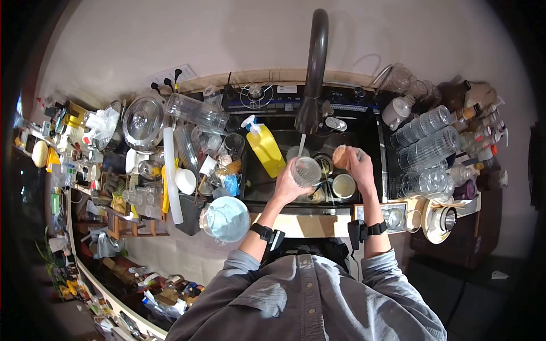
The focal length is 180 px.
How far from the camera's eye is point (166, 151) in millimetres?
488

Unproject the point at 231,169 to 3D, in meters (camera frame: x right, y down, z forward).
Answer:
(-0.161, 0.013, 0.611)

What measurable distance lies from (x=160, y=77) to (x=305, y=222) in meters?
0.765

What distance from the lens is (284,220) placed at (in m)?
0.520

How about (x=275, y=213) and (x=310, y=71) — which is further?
(x=275, y=213)

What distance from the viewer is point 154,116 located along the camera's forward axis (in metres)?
0.601

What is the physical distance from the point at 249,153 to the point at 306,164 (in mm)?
364

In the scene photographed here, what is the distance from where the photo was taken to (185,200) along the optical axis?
1.692 feet

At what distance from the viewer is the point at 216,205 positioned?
1.661 feet

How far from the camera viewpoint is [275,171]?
666mm

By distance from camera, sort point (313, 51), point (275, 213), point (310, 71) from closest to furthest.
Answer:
point (313, 51) < point (310, 71) < point (275, 213)

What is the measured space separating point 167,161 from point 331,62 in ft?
2.138

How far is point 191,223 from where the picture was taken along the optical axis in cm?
50.9

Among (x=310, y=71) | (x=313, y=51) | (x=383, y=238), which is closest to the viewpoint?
(x=313, y=51)

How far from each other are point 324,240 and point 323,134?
34.3cm

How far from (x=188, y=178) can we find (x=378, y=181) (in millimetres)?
630

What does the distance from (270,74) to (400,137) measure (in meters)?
0.491

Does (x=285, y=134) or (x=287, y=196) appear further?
(x=285, y=134)

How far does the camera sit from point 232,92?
1.817 ft

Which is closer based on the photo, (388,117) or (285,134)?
(388,117)

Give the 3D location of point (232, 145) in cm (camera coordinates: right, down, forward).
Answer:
(-16.3, -7.5, 62.4)

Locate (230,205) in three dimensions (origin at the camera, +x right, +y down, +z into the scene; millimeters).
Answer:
(-141, 120, 507)

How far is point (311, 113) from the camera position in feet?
1.002
